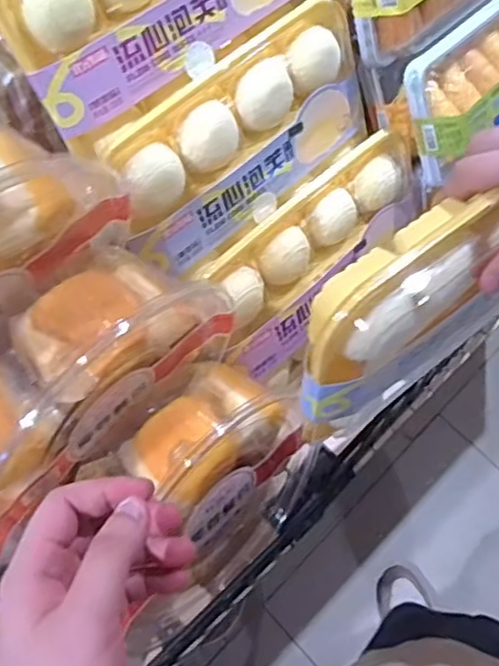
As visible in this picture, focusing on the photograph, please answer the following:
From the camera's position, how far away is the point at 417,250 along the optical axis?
14.66 inches

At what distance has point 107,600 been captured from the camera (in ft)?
0.87

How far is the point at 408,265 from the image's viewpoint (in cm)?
36.9

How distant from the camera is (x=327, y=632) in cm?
134.2

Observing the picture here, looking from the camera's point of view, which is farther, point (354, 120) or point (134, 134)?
point (354, 120)

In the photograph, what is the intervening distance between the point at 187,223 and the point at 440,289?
0.22m

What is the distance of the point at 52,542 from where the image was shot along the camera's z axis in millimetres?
295

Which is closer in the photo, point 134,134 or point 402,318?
point 402,318

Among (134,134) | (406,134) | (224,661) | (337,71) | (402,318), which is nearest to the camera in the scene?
(402,318)

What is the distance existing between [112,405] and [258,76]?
289mm

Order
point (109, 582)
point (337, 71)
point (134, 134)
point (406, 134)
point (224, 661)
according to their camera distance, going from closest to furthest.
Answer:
point (109, 582) < point (134, 134) < point (337, 71) < point (406, 134) < point (224, 661)

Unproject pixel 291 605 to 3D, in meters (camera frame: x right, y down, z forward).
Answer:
(0.085, 0.559, 1.353)

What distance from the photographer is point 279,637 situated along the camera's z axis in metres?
1.33

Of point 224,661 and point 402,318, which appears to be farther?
point 224,661

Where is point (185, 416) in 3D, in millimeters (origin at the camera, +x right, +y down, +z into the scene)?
(-48, 61, 479)

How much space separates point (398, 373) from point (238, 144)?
238mm

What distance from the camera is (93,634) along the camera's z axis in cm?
25.6

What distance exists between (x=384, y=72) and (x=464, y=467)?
1.16 metres

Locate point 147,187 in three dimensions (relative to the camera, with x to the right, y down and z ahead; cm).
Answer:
(-7.9, -11.3, 48.4)

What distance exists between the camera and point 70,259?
1.358 ft

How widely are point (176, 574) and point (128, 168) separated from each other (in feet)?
0.96

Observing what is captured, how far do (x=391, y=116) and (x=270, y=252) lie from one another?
19.8cm

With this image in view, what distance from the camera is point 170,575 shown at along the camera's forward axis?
13.03 inches
